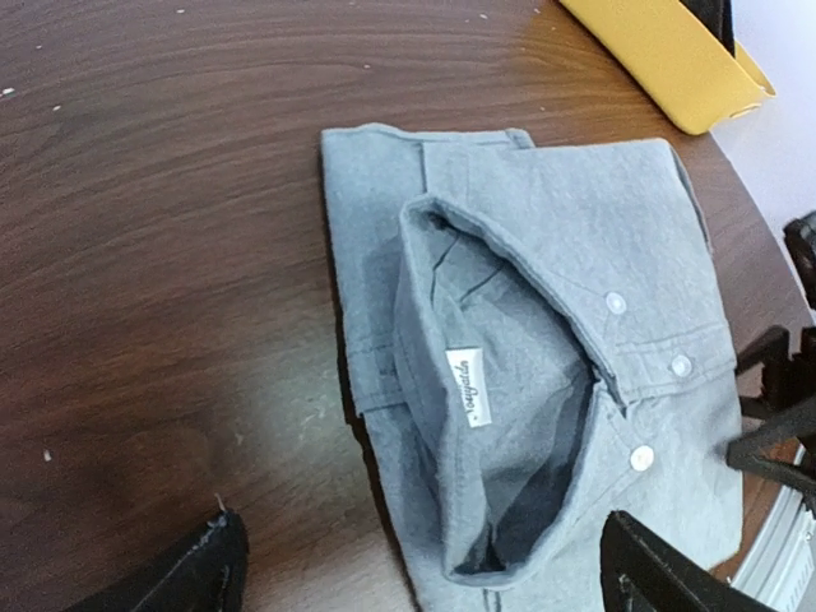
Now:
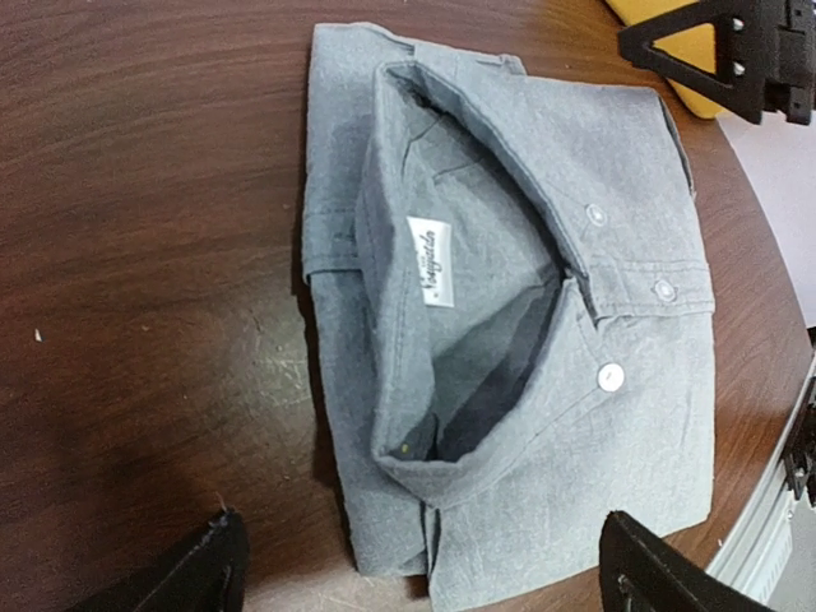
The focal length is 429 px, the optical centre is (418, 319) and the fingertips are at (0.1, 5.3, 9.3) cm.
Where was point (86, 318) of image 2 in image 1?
[87, 439]
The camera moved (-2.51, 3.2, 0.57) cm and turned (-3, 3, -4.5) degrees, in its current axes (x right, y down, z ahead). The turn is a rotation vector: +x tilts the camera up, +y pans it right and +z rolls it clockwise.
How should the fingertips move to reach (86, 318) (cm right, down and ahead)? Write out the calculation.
Match in image 1: (87, 439)
Lens distortion: too large to triangulate
Estimated depth ≈ 12.6 cm
Right of the camera ≈ -12.3 cm
Down from the camera ≈ 0.0 cm
Offset = (right, down, depth) - fingertips = (-12.3, 0.0, 12.6) - (0.1, 5.3, 9.3) = (-12.4, -5.3, 3.3) cm
Between the fingers? no
